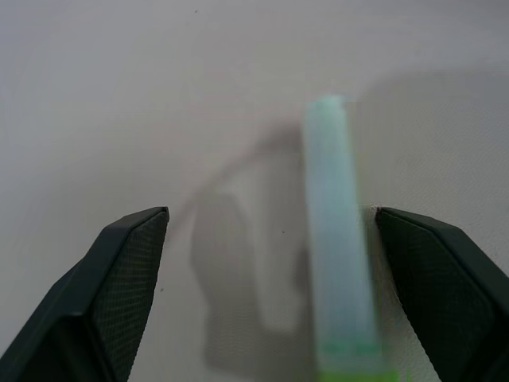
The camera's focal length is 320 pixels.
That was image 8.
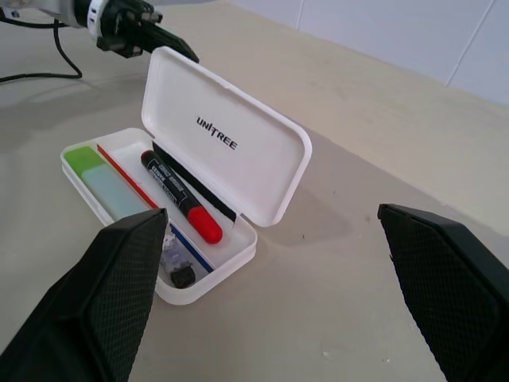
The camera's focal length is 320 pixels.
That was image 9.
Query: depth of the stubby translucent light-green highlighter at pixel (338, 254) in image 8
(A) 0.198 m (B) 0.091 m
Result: B
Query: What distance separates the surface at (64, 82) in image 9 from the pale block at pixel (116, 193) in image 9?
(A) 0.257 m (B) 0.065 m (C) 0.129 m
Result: A
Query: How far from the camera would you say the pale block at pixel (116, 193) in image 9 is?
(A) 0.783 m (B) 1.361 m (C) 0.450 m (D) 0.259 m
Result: D
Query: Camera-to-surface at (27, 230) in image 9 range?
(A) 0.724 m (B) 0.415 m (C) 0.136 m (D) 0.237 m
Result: D
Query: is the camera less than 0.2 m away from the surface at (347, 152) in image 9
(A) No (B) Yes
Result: A
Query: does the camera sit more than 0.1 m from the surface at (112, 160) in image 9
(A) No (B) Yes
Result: B
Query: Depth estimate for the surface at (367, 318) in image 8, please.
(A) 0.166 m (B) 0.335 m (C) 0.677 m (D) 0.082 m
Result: D
